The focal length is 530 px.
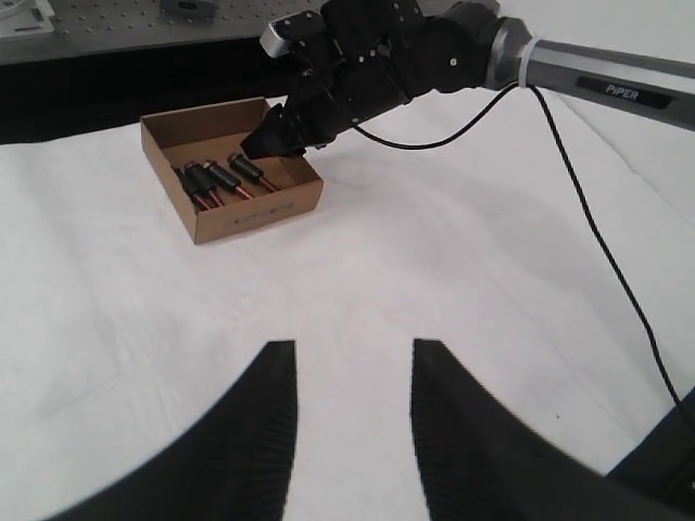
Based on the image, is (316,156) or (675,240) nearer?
(316,156)

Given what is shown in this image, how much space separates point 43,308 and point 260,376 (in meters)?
0.47

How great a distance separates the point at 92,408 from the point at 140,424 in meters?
0.04

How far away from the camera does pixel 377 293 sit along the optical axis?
599 mm

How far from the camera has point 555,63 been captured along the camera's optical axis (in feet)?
1.38

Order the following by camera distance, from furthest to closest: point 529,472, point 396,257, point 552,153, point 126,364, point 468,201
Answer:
point 552,153
point 468,201
point 396,257
point 126,364
point 529,472

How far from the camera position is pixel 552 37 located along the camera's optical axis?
91.5 centimetres

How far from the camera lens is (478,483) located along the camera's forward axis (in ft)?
0.23

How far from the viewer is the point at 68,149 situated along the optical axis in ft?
1.98

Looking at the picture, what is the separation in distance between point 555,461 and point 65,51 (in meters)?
0.68

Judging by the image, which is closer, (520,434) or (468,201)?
(520,434)

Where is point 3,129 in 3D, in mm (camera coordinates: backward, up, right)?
(-603, 120, -383)

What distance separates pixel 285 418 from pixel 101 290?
18.49 inches

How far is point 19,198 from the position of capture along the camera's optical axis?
54.7 centimetres

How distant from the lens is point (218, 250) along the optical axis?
0.58 meters

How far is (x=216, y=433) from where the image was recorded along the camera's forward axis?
7.9cm

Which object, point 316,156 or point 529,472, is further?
point 316,156

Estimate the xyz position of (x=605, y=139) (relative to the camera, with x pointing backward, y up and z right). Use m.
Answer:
(-0.908, 0.164, 0.432)

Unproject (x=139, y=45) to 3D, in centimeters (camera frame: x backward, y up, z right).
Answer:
(-65.1, 23.2, -25.1)

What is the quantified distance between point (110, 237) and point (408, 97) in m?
0.33

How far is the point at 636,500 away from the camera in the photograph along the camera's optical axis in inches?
2.46

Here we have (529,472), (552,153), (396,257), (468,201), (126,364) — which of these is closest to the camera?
(529,472)

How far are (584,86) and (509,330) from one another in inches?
11.87
